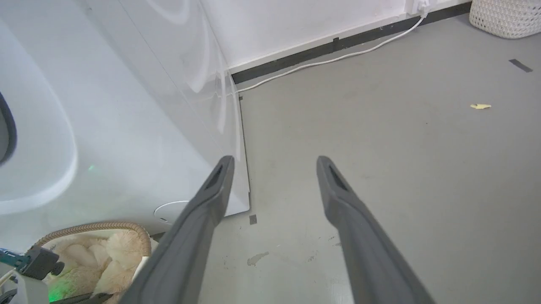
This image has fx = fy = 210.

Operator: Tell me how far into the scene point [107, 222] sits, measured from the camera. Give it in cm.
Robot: 37.5 cm
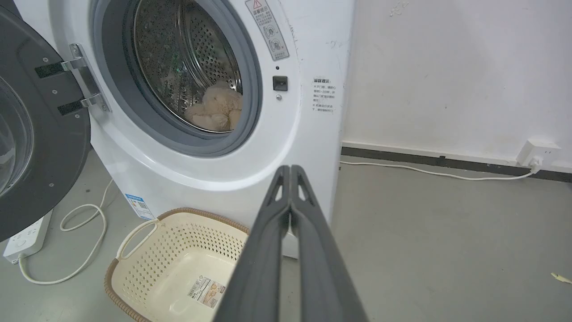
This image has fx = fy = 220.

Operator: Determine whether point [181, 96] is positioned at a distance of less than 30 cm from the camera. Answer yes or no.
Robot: no
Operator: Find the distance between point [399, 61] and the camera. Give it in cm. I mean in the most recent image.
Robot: 71.1 cm
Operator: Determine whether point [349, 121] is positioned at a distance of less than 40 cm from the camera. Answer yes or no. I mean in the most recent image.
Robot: no
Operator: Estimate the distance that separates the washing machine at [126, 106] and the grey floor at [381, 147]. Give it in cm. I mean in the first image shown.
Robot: 50.4 cm
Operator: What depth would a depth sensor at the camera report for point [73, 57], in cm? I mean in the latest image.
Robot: 41.3 cm
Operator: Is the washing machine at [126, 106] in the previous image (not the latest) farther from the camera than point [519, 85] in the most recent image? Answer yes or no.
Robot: no
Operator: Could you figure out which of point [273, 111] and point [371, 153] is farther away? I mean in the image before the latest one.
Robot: point [273, 111]
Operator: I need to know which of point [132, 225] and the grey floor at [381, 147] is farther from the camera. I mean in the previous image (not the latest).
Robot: the grey floor at [381, 147]
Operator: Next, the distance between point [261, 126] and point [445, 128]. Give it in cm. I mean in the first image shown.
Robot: 47.1 cm
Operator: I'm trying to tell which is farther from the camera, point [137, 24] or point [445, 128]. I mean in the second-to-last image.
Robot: point [445, 128]
